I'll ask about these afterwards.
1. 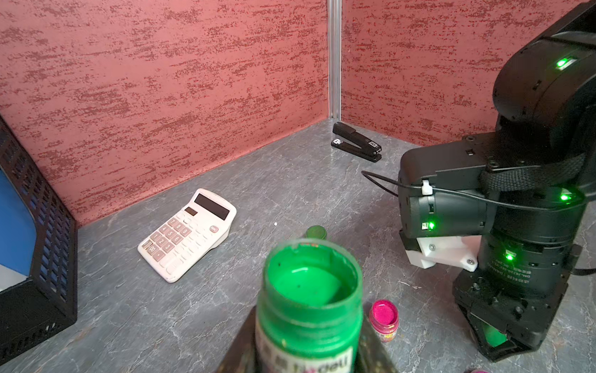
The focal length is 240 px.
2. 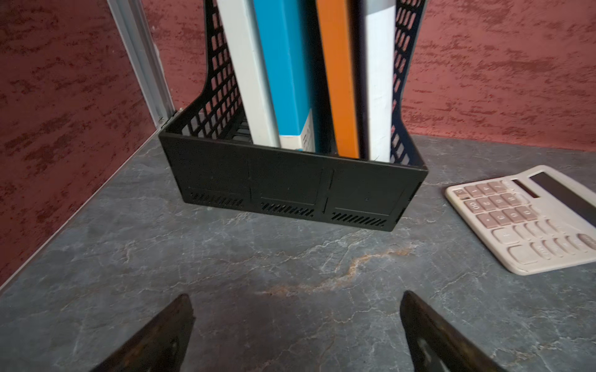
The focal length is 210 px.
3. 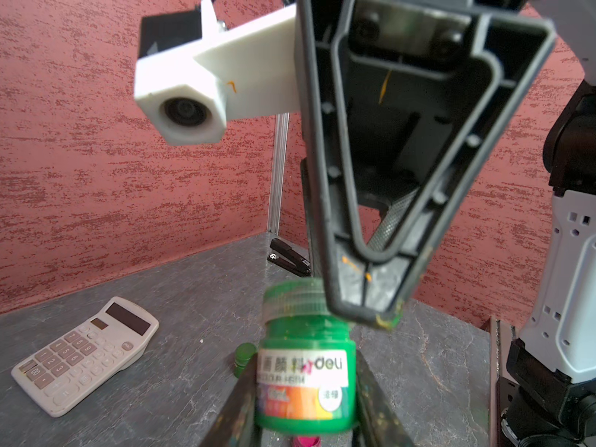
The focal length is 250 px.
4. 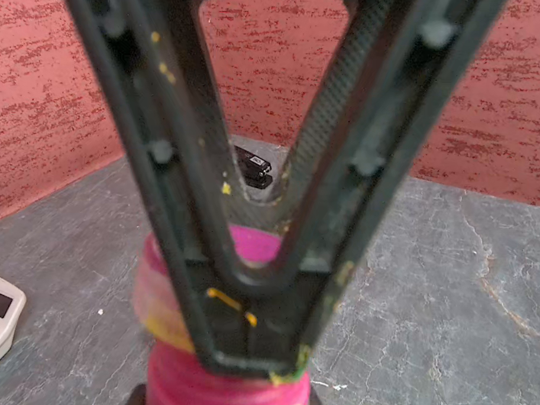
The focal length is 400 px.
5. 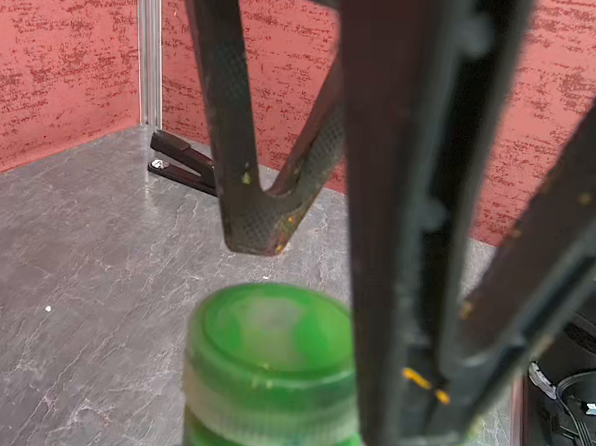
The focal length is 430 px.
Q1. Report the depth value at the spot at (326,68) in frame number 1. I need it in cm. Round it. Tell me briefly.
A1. 81 centimeters or so.

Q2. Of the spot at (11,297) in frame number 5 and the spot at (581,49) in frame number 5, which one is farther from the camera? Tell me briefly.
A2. Probably the spot at (581,49) in frame number 5.

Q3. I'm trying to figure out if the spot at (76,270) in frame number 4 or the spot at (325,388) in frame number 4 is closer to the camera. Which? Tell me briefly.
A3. Pretty sure it's the spot at (325,388) in frame number 4.

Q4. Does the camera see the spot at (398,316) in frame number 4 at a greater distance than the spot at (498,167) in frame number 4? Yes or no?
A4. No.

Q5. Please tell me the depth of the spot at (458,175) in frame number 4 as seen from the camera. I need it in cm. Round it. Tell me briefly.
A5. About 69 centimeters.

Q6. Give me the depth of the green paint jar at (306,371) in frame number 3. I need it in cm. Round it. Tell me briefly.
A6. Around 7 centimeters.

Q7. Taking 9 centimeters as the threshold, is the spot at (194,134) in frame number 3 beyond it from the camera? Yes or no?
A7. Yes.

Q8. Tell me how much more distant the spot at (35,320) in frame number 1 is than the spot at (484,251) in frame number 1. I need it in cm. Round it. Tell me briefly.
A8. About 10 centimeters.

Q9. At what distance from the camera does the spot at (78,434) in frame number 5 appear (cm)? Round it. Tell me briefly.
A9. About 32 centimeters from the camera.

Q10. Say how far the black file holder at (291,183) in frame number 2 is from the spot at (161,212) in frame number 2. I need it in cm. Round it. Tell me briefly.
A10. Approximately 16 centimeters.

